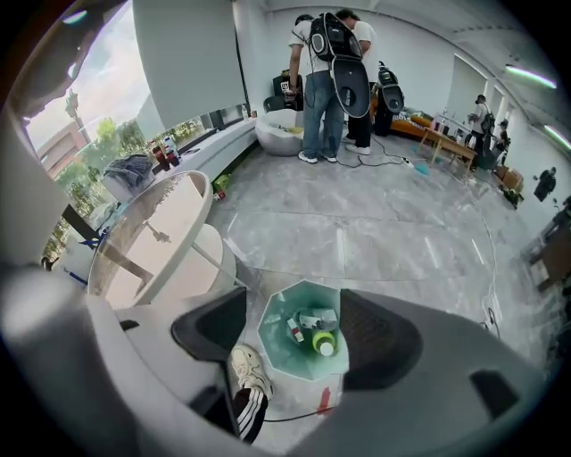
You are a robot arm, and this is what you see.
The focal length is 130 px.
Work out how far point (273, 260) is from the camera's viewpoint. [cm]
68.1 centimetres
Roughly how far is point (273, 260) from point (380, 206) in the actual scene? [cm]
81.5 centimetres
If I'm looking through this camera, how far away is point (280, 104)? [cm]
201.0 centimetres
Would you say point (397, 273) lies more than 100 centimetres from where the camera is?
No
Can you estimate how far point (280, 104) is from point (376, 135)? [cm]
189.0 centimetres
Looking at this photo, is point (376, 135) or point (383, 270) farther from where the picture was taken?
Point (376, 135)
